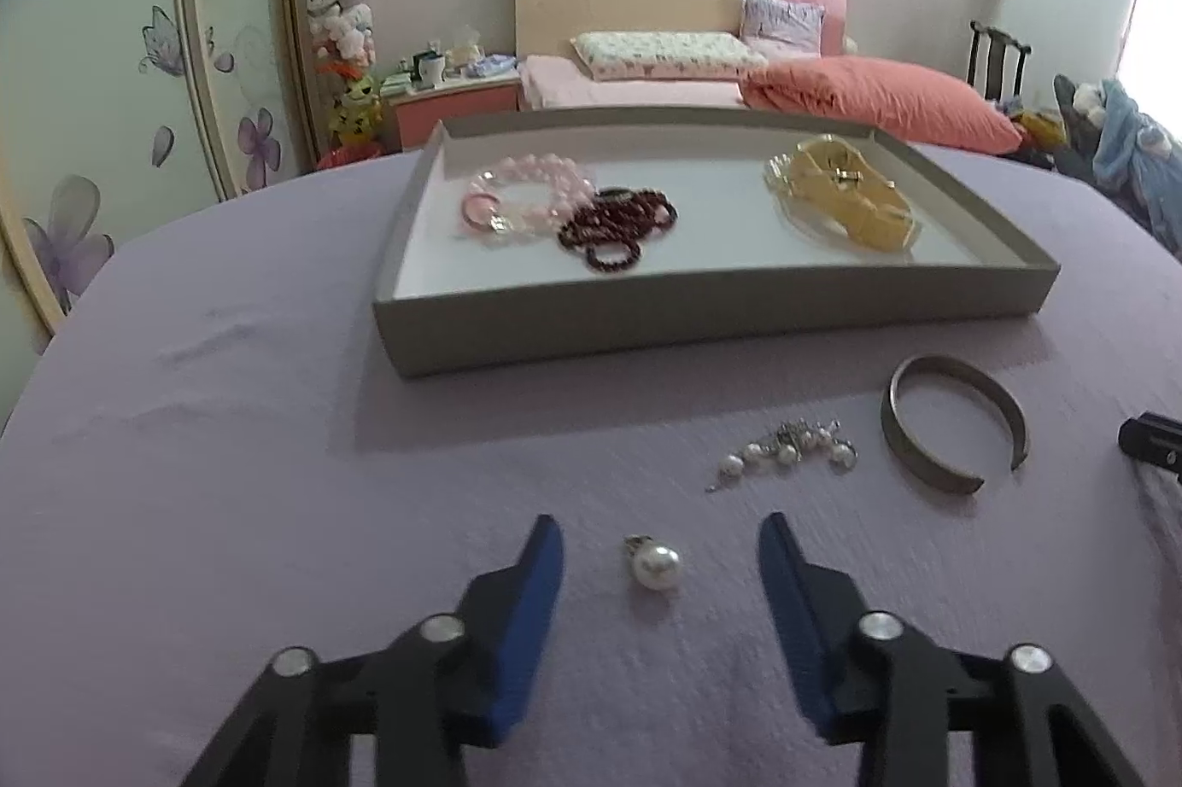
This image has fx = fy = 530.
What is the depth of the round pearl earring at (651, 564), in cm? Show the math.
Real size: about 1.6 cm
Opposite edges: (624, 553), (679, 577)
Size in pixels = sqrt((679 - 624)^2 + (577 - 553)^2) = 60 px
Depth = focal length * real size / size in pixels = 530 * 1.6 / 60 = 14.1 cm
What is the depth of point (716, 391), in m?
0.188
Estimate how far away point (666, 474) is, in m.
0.162
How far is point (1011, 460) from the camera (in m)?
0.175
